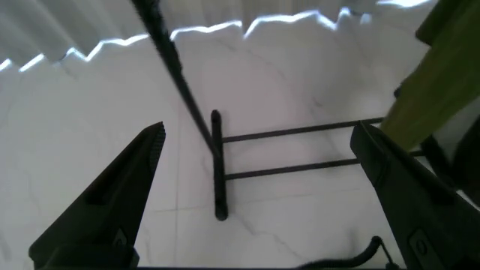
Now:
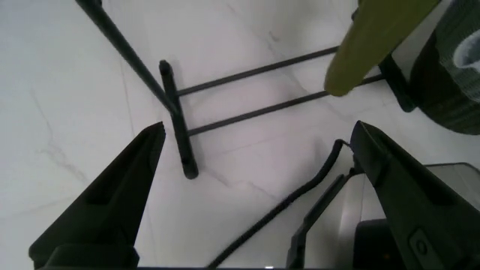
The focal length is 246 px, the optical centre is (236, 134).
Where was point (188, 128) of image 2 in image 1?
[226, 173]
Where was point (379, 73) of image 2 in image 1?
[418, 149]
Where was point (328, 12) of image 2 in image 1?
[370, 87]
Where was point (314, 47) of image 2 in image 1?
[354, 116]
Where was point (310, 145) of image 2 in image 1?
[340, 209]
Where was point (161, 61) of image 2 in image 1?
[214, 111]
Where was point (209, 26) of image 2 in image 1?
[260, 87]
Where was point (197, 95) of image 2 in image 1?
[239, 145]
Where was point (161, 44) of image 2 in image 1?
[216, 96]
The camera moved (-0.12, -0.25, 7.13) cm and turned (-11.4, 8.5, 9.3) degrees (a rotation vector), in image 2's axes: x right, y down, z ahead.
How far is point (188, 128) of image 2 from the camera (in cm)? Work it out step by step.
In image 1: (226, 173)
Lens distortion: small
Corrected for the turn = (226, 173) rotated by (11.4, -8.5, -9.3) degrees = (192, 128)
Parallax in x = 192 - 188 = 4 px, too small to triangulate
Depth by eye ≈ 77.7 cm
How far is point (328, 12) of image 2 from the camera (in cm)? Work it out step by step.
In image 1: (370, 87)
Lens distortion: small
Corrected for the turn = (370, 87) rotated by (11.4, -8.5, -9.3) degrees = (320, 20)
Parallax in x = 320 - 328 = -8 px, too small to triangulate
Depth by eye ≈ 90.1 cm
